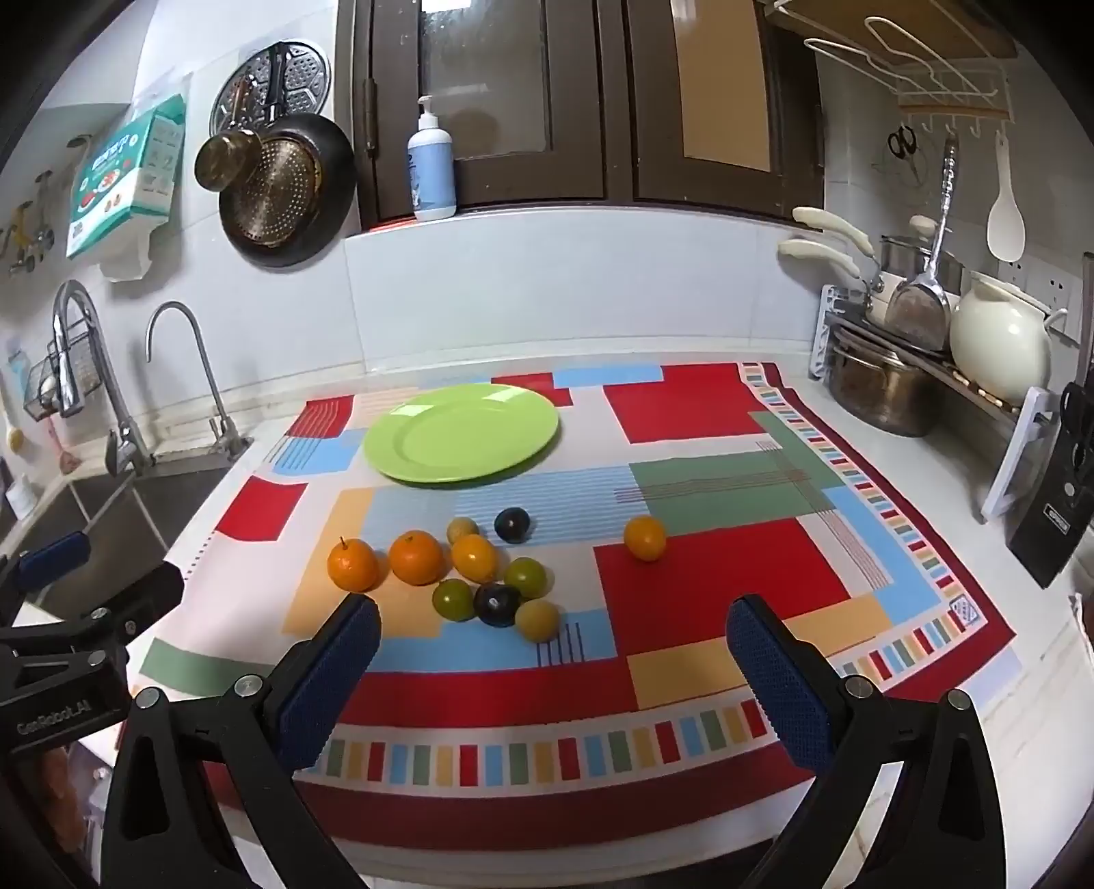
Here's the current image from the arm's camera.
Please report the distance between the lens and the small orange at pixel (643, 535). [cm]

29.4

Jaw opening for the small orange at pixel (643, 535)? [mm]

35

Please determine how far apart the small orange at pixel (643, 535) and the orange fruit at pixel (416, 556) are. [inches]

6.4

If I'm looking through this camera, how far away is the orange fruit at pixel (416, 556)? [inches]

11.0

